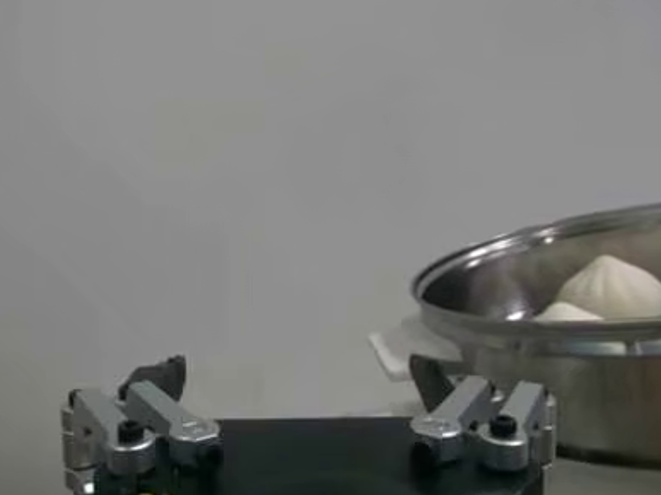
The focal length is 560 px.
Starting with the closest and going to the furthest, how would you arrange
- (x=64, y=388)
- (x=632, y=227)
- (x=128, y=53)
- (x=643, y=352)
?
(x=643, y=352)
(x=632, y=227)
(x=128, y=53)
(x=64, y=388)

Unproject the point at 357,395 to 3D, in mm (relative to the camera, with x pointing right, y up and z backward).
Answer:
(33, -191, -741)

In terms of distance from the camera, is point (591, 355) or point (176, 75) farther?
point (176, 75)

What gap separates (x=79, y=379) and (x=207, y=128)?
36.1 cm

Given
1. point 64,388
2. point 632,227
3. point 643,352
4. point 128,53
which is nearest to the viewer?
point 643,352

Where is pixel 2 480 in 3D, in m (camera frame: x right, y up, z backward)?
(-0.436, -0.311, -0.706)

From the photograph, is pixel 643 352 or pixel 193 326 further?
pixel 193 326

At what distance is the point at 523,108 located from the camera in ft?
2.314

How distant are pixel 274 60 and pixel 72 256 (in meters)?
0.347

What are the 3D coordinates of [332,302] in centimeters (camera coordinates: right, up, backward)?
(0.0, -7.0, -71.8)

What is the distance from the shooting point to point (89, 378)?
0.698m

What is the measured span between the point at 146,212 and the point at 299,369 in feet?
0.916

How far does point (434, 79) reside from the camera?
0.689 m

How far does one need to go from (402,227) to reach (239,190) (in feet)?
0.678

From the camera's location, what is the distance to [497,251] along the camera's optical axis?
0.514 metres

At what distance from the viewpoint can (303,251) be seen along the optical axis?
70.3cm

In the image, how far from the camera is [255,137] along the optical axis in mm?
675

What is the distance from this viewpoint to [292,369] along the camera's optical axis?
0.726 meters

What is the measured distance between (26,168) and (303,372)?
1.416 feet

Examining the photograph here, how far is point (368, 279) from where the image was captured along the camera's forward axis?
2.356 feet

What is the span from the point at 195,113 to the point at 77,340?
32.4 cm

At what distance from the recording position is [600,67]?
2.318 feet

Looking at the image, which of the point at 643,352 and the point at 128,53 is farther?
the point at 128,53
